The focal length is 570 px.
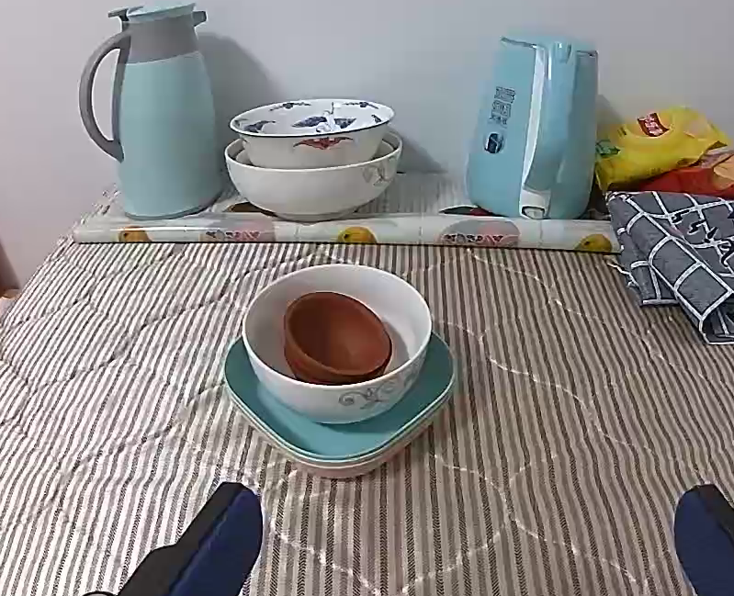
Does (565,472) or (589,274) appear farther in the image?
(589,274)

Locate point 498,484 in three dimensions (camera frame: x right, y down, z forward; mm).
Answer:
(83, 121, 344)

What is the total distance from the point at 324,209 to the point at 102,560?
1.275 ft

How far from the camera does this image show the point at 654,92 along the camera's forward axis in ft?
2.14

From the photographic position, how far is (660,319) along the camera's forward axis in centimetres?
48.2

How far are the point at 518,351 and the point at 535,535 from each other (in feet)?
0.57

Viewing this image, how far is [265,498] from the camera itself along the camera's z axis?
13.48 inches

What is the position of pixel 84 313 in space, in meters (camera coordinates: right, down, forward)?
(-0.276, 0.011, 0.500)

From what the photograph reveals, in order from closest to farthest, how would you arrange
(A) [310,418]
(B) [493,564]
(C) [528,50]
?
(B) [493,564]
(A) [310,418]
(C) [528,50]

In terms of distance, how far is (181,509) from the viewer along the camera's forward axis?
0.33 metres

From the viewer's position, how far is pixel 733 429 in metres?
0.37

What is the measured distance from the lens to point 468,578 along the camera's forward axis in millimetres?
291

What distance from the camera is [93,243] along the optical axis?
59.6 cm

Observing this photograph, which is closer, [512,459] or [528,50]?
[512,459]

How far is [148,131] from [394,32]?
310mm

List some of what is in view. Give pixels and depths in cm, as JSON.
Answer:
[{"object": "teal thermos jug", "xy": [162, 112], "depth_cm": 56.8}, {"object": "brown bowl", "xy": [336, 337], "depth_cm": 38.5}, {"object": "striped table", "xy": [570, 479], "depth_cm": 34.5}, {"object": "white bowl", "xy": [378, 397], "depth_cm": 32.9}]

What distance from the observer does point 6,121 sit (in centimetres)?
69.5

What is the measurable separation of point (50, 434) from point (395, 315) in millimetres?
284
